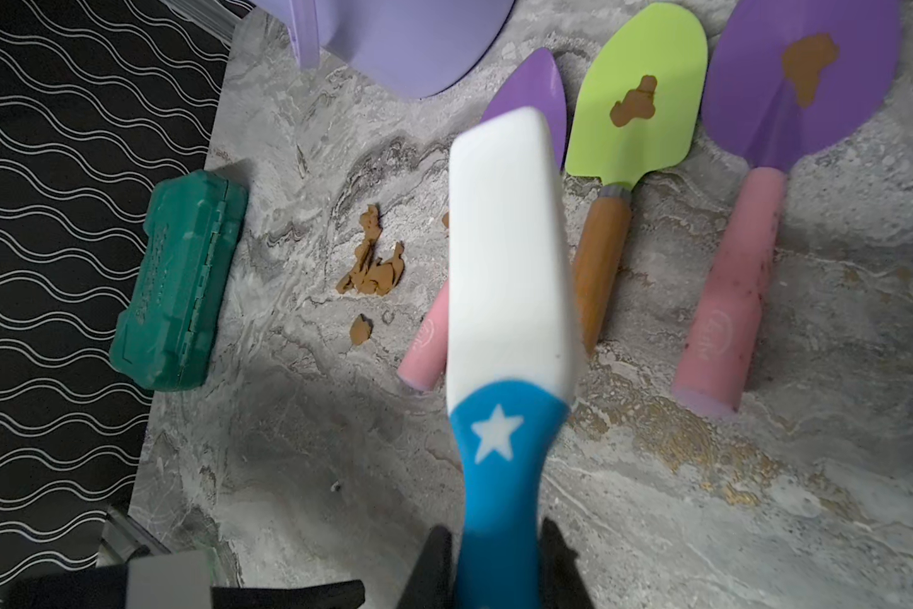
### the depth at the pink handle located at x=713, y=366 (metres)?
Roughly 0.165 metres.

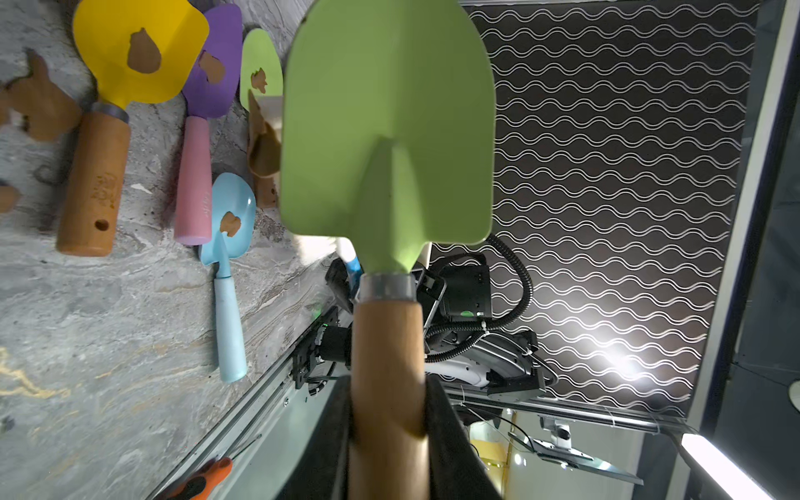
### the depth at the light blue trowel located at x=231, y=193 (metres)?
Roughly 0.290 metres.

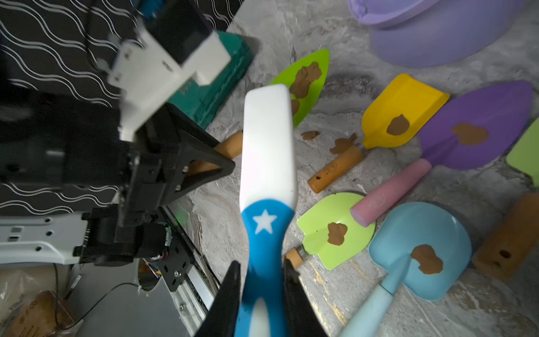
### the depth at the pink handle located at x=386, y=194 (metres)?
Roughly 0.215 metres.

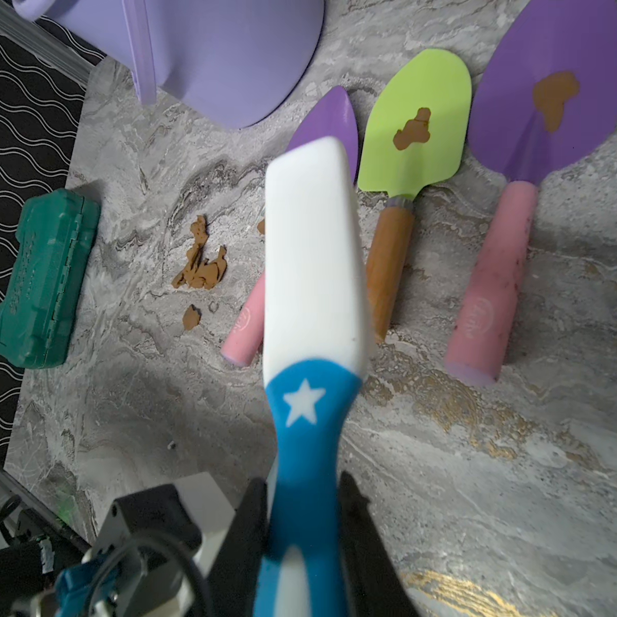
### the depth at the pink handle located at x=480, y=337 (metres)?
Roughly 0.164 metres.

